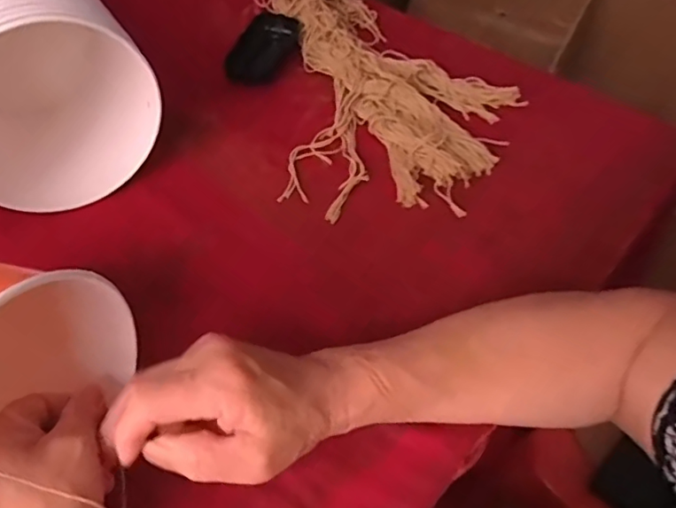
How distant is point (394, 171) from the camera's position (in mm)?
516

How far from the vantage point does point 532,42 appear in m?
1.335

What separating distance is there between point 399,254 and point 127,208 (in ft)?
0.751

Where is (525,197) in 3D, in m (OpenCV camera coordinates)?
(0.160, -0.049, 0.518)

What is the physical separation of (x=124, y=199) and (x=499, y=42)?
45.48 inches

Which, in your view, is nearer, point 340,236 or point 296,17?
point 340,236

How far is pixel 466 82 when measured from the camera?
0.585m

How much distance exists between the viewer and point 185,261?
1.418 ft

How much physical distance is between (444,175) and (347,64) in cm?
16.5

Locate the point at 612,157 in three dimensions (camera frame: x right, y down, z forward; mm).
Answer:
(249, -89, 560)

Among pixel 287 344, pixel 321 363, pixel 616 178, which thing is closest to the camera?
pixel 321 363

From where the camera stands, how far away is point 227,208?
0.462 metres

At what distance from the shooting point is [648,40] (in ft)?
3.783

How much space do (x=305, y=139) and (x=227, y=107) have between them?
0.294 feet

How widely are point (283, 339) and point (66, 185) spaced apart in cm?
23.3

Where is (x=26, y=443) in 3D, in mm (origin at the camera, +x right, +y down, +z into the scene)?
(-157, 95, 253)

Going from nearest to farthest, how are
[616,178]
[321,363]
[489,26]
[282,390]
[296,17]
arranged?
1. [282,390]
2. [321,363]
3. [616,178]
4. [296,17]
5. [489,26]

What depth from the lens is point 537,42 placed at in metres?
1.330

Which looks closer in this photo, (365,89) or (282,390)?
(282,390)

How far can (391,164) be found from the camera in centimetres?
52.1

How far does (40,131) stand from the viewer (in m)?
0.465

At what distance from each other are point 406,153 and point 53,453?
0.381 metres

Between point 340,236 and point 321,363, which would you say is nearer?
point 321,363
